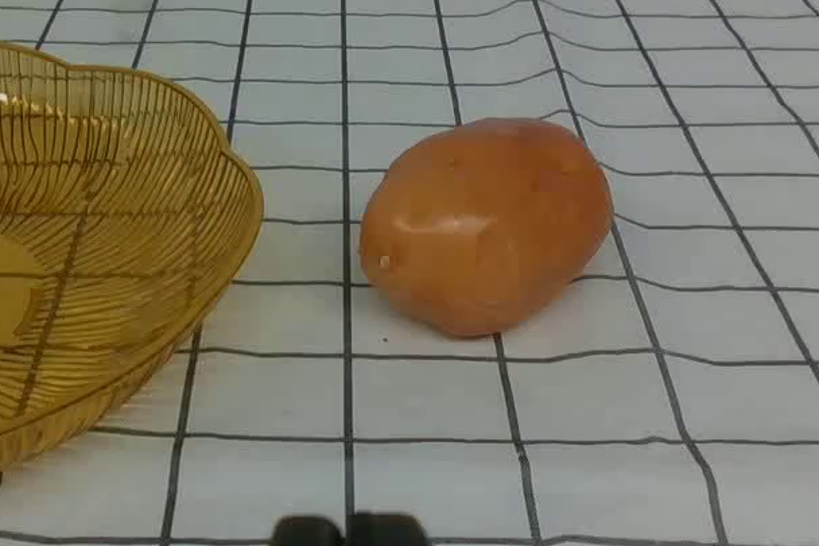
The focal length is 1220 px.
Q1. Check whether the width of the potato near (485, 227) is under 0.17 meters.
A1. yes

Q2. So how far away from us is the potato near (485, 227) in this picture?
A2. 35.6 centimeters

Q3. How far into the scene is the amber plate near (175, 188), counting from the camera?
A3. 42.6 centimeters

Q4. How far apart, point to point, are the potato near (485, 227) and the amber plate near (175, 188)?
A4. 12.2 centimeters

